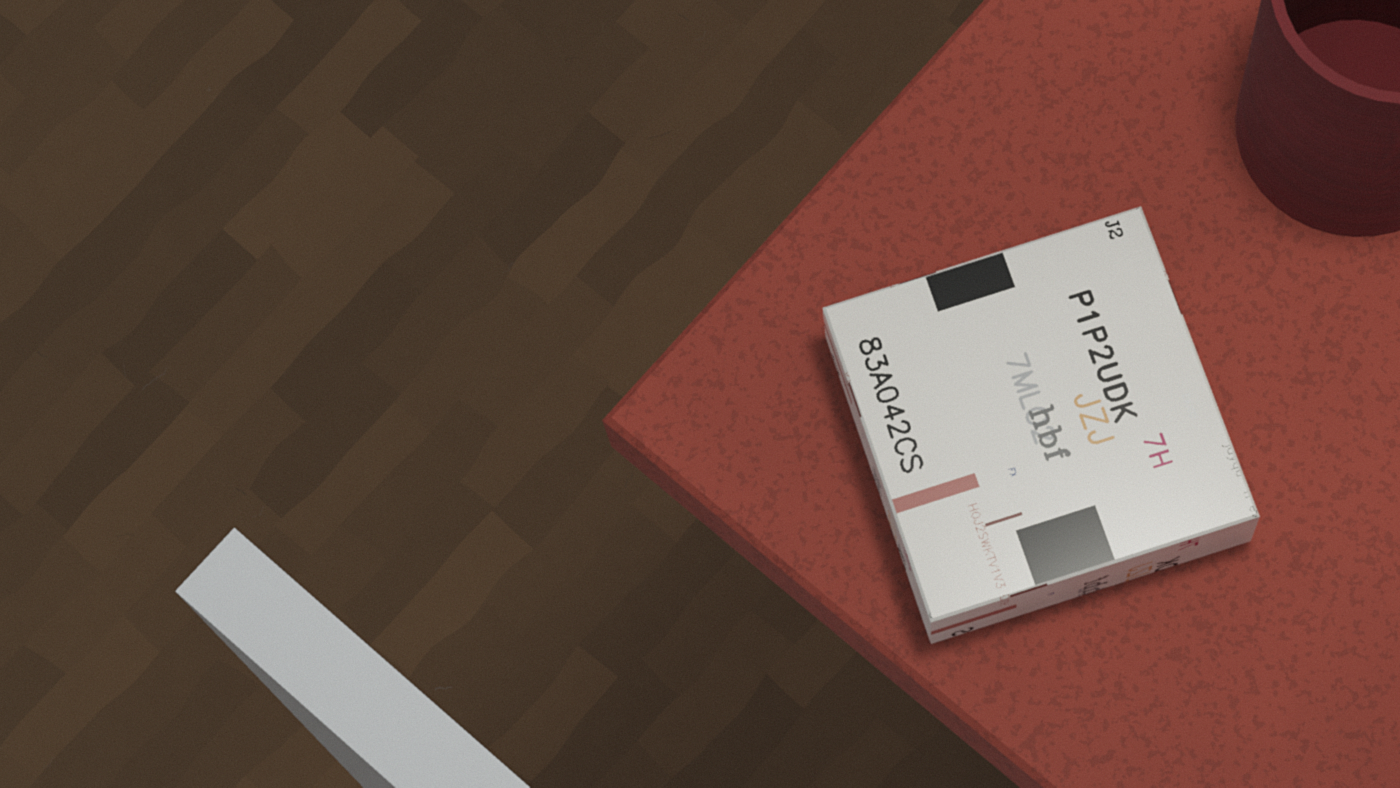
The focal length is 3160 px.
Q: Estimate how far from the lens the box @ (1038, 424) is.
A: 845 millimetres
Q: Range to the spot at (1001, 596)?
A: 832 millimetres
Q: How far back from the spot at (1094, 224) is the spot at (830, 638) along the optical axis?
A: 675 millimetres
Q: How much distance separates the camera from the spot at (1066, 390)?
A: 848 millimetres
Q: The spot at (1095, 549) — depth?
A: 834 millimetres
